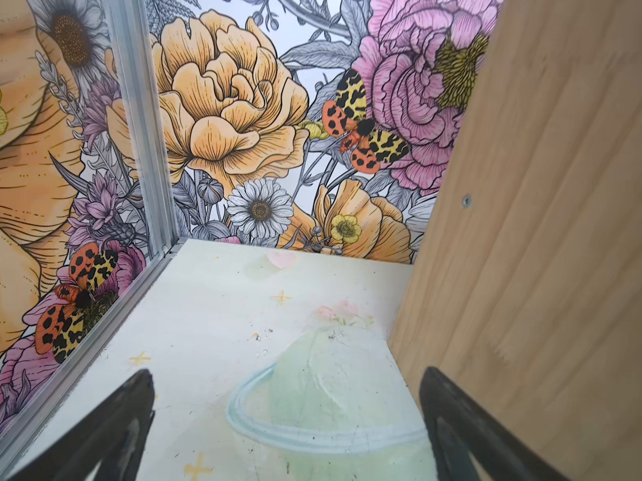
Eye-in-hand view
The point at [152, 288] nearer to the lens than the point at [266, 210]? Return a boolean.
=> true
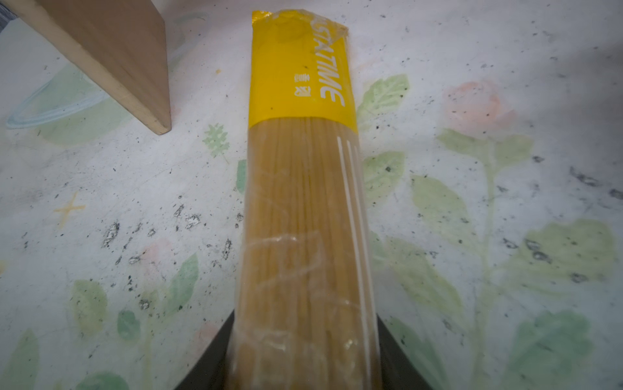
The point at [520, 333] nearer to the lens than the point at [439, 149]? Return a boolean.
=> true
